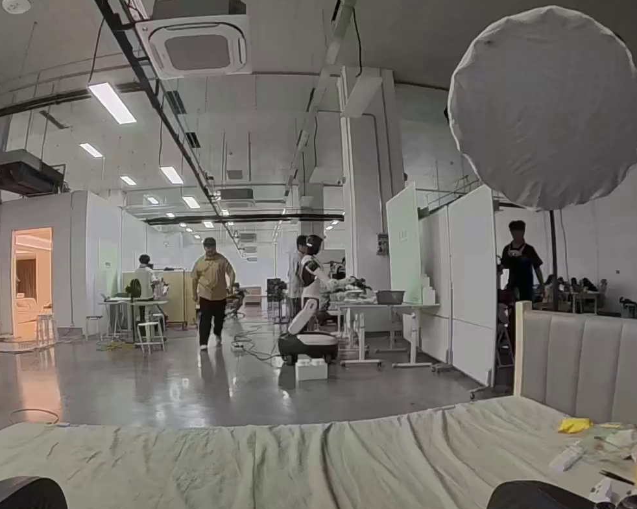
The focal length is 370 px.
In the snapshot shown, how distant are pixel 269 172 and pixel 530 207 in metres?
7.273

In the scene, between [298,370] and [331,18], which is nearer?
[298,370]

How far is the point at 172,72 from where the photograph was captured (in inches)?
134.94

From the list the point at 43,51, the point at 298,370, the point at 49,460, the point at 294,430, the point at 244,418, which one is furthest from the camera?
the point at 43,51

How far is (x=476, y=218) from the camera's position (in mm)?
3140

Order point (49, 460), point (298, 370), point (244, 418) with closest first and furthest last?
point (49, 460) → point (244, 418) → point (298, 370)

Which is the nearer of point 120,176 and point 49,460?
point 49,460

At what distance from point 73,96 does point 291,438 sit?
17.155 ft

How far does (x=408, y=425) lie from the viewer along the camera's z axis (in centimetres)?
109.8

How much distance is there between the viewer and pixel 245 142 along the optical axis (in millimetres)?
8229

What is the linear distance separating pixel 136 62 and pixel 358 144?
397.8 cm

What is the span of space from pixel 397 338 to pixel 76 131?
7.467 meters

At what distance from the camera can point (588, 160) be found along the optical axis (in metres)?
1.210

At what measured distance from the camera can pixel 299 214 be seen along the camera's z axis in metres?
7.631

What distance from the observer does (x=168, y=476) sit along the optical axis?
0.729 meters

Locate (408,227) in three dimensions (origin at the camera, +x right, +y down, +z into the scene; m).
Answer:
(1.104, -0.344, 4.448)

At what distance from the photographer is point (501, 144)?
133.1 cm

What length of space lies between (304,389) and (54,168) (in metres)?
6.633

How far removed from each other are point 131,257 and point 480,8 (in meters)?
7.792

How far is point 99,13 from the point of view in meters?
4.040

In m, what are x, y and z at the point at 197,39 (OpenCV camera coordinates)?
(-1.053, -2.040, 2.972)

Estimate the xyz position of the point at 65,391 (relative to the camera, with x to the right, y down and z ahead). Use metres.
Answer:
(-2.467, 1.297, 2.855)
